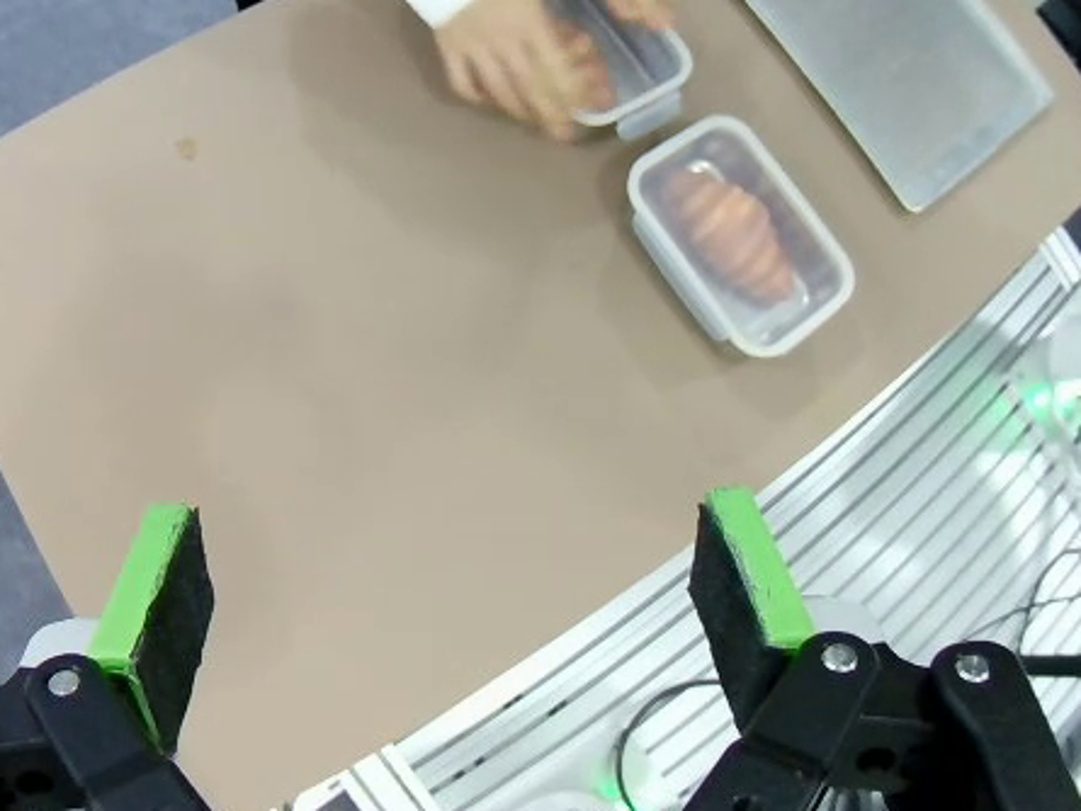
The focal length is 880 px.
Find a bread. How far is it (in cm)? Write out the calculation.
Pixel: (729, 227)
Endpoints: (673, 174), (792, 292)
Apparent span = √((792 - 673)² + (292 - 174)²) = 168 px
Actual span ≈ 14.3 cm
Depth = focal length · actual span / apparent span = 880 · 14.3 / 168 = 74.9 cm
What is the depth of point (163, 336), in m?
0.669
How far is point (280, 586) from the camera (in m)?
0.620
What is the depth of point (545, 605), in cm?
63.2
